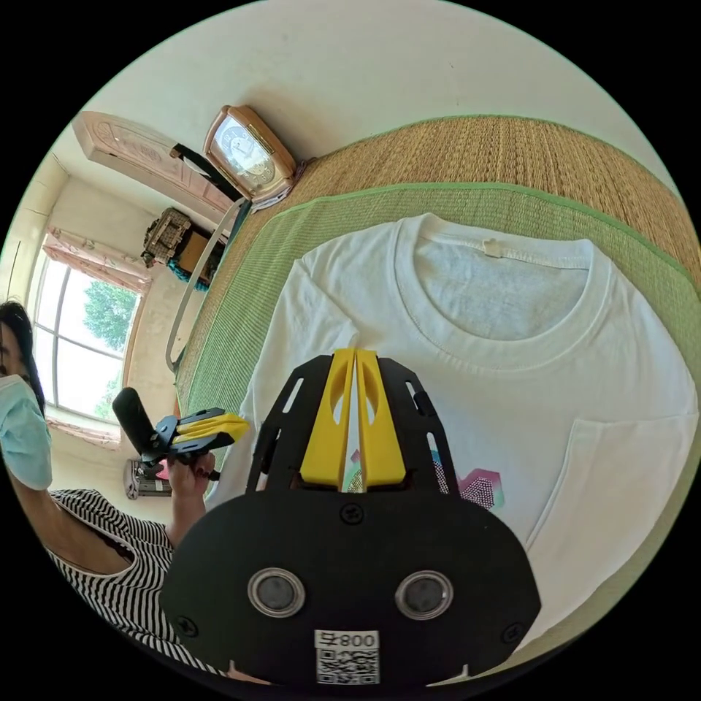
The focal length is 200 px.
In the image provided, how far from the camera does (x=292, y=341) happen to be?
265 millimetres

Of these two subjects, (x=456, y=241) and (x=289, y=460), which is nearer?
(x=289, y=460)

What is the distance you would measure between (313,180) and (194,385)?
2.202 feet

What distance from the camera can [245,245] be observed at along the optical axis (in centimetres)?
54.7

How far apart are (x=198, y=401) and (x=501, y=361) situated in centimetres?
65.5

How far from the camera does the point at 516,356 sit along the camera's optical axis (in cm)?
11.9

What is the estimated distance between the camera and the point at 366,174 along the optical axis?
275mm

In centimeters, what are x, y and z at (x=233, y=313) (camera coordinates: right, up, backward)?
(-28.5, 9.9, -43.8)

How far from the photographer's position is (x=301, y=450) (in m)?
0.07

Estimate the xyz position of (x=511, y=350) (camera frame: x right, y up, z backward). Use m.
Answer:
(0.117, 0.003, -0.122)

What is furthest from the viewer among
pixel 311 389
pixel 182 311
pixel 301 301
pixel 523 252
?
pixel 182 311

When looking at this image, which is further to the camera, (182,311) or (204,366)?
(182,311)

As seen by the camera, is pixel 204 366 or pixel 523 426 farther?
pixel 204 366

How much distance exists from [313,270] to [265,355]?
0.14 m

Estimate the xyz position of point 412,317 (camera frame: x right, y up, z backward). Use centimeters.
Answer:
(5.4, 3.3, -17.5)

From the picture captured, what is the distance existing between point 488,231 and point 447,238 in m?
0.04

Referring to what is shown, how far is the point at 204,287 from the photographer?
1.67 metres

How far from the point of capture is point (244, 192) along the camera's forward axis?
58.2 centimetres

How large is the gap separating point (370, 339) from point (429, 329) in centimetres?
5.8

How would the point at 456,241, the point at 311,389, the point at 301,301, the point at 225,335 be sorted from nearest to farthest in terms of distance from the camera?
the point at 311,389
the point at 456,241
the point at 301,301
the point at 225,335

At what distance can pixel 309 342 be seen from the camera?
24.5cm

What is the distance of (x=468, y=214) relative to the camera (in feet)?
0.53

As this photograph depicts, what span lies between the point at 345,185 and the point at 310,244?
0.467ft
